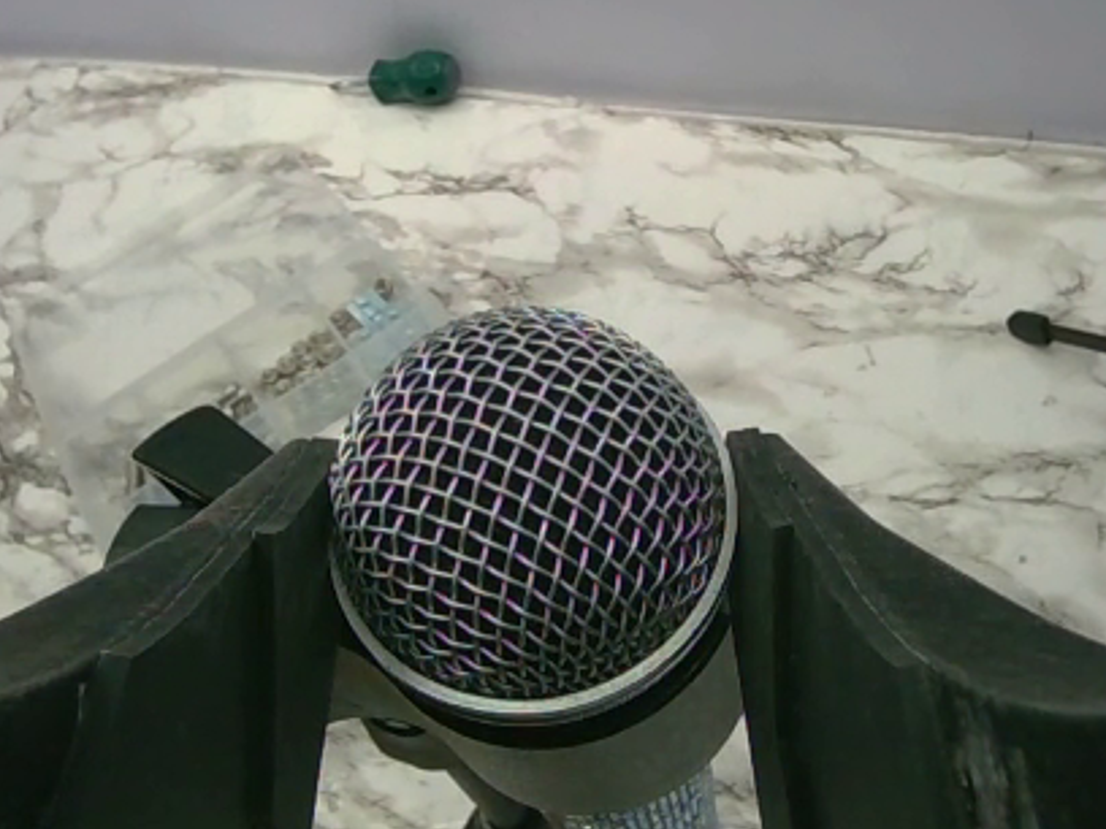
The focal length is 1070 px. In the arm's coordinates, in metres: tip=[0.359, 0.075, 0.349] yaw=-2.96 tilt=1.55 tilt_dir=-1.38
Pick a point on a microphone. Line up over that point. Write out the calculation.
Microphone: pixel (532, 483)
Going straight down, the gripper lands at: (541, 460)
Error right in the picture ≈ 0.005 m
Error up in the picture ≈ -0.020 m
Picture right, in the arm's axes = (cos(yaw), sin(yaw)) = (cos(-2.96), sin(-2.96)) = (-0.984, -0.181)
Picture up, in the arm's axes = (-sin(yaw), cos(yaw)) = (0.181, -0.984)
Move = error right · picture right + error up · picture up = 0.005 · (-0.984, -0.181) + (-0.020) · (0.181, -0.984) = (-0.009, 0.019) m
Target = tip + move = (0.359, 0.075) + (-0.009, 0.019) = (0.350, 0.094) m
Distance to move = √((-0.009)² + 0.019²) = 0.021 m
Lined up before moving (within 0.02 m)? 0.021 ≥ 0.02, so no
